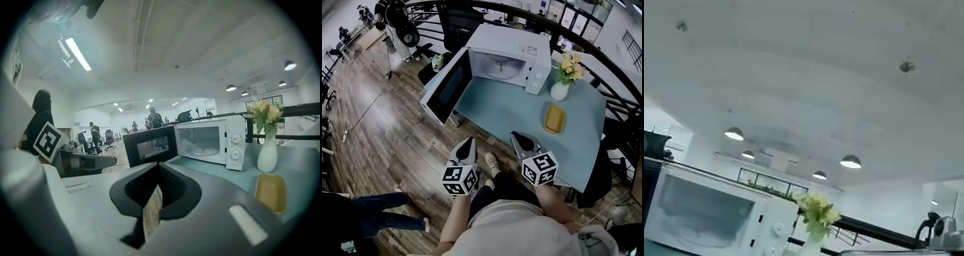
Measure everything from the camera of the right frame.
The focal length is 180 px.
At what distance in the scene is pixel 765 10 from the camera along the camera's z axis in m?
2.478

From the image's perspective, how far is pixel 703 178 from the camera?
1.371ft

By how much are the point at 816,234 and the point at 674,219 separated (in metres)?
0.458

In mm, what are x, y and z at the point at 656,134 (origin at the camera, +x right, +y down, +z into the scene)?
(-765, -2, 766)

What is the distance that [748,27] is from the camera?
8.709 feet

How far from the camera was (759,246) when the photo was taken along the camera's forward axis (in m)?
0.427

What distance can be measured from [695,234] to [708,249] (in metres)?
0.080

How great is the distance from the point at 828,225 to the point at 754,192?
264 millimetres

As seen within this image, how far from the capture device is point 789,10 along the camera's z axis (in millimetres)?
2516

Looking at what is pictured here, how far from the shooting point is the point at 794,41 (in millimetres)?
2914

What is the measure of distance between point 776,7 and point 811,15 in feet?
1.560

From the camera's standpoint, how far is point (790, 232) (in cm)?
47.9

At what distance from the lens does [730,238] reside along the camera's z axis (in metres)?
0.476

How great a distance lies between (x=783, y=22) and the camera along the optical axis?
265.1cm

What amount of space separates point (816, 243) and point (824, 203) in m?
0.141

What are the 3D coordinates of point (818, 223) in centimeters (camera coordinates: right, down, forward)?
(6.2, 28.9, 54.5)

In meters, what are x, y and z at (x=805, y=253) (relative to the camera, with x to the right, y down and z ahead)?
(0.035, 0.399, 0.537)

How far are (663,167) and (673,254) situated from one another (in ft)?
0.834
